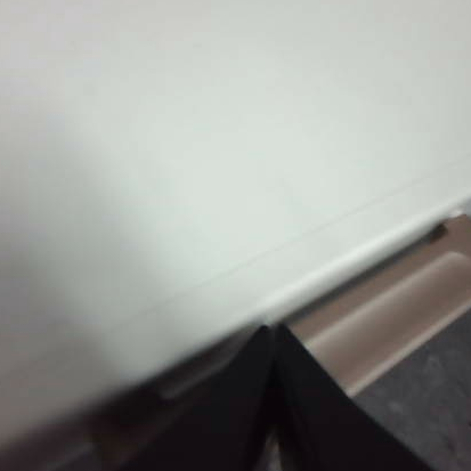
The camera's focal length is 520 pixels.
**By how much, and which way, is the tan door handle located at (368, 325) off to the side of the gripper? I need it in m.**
Close to 0.025 meters right.

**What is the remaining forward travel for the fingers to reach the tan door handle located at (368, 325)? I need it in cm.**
Roughly 1.7 centimeters ahead of the tips.

